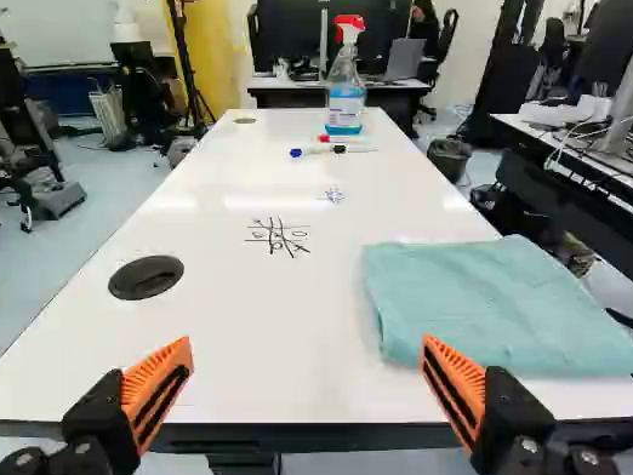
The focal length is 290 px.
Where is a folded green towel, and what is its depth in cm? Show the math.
Location: (485, 298)
Opposite edges: (372, 306), (600, 306)
Size in pixels = 600 − 372 = 228 px
Real size ≈ 23.6 cm
Distance from the camera = focal length × real size ÷ size in pixels = 290 × 23.6 ÷ 228 = 30.0 cm
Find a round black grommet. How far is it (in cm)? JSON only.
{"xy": [147, 278], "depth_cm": 36.7}
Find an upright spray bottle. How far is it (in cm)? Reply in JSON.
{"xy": [346, 106], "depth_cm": 79.8}
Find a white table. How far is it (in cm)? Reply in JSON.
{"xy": [256, 330], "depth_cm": 30.3}
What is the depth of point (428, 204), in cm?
52.1
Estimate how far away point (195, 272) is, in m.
0.378
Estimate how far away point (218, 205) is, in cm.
52.4
